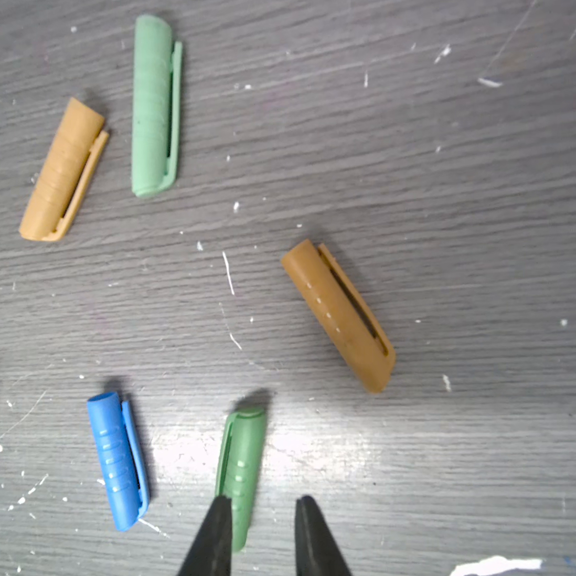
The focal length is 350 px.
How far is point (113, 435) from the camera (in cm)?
15.4
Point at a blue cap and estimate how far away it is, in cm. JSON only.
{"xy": [115, 435], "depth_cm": 15.5}
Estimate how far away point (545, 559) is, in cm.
13.3
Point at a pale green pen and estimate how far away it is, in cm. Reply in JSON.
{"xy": [157, 53], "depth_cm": 13.0}
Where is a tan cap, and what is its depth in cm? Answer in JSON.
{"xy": [80, 140], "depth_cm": 14.1}
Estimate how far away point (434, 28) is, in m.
0.120
